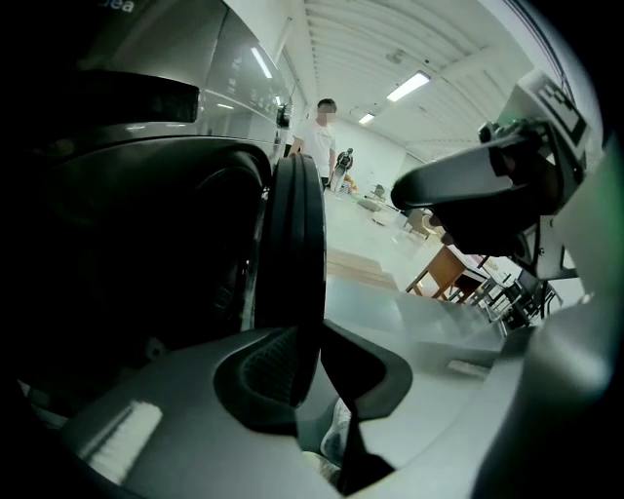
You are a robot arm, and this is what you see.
Question: Can you tell how far point (335, 150) is from the camera?
Answer: Point (335, 150) sits 1.61 m from the camera.

Question: Give the depth of point (350, 191) relative to the camera.
Answer: Seen from the camera, point (350, 191) lies at a depth of 5.19 m.

Question: What distance separates point (299, 145) from the camera?
Answer: The picture puts point (299, 145) at a depth of 1.44 m.

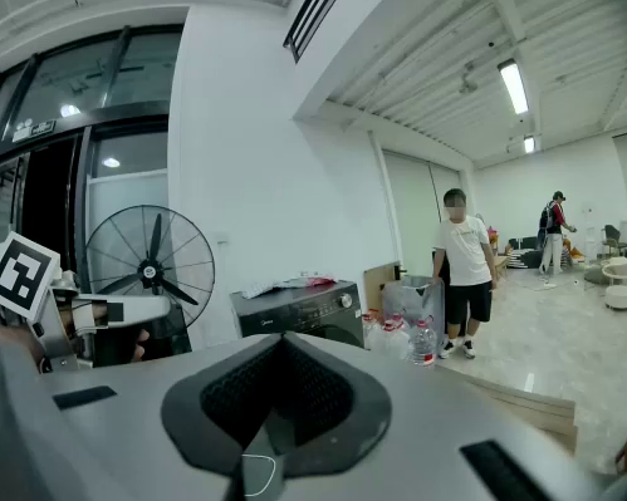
Question: Can you tell how far point (357, 276) is from the camera?
Answer: Point (357, 276) sits 1.95 m from the camera.

Question: Give the depth of point (215, 78) relative to the camera.
Answer: Seen from the camera, point (215, 78) lies at a depth of 1.25 m.

Question: What distance separates point (346, 298) from the camera?
Answer: The picture puts point (346, 298) at a depth of 0.88 m.

